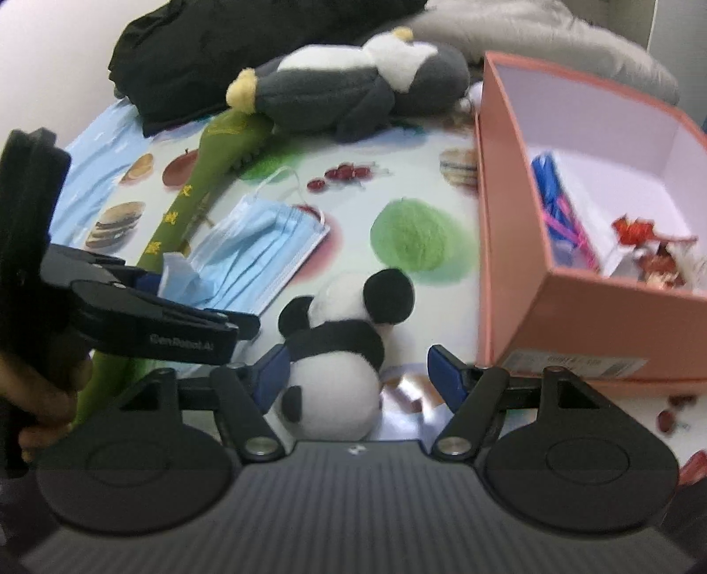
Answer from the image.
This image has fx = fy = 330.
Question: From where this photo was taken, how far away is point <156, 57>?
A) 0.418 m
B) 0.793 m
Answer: A

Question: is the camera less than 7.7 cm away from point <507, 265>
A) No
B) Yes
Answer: A

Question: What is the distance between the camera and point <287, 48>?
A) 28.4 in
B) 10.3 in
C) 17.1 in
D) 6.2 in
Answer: C

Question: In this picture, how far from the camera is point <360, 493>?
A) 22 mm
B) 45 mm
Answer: B

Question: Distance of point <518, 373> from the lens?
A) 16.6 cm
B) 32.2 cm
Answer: A

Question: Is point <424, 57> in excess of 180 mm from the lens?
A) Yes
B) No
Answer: A

